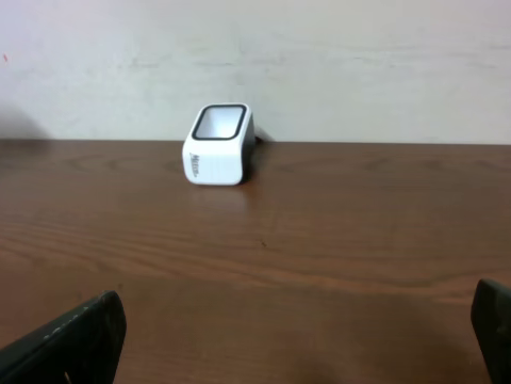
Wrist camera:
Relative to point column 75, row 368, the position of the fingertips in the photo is higher.
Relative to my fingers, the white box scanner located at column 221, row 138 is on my left.
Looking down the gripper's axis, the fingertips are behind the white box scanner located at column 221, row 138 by 39.6 cm.
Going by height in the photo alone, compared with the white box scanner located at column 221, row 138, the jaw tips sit lower.
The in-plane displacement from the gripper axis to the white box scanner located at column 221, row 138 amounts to 9.9 cm to the left and 6.2 cm down.
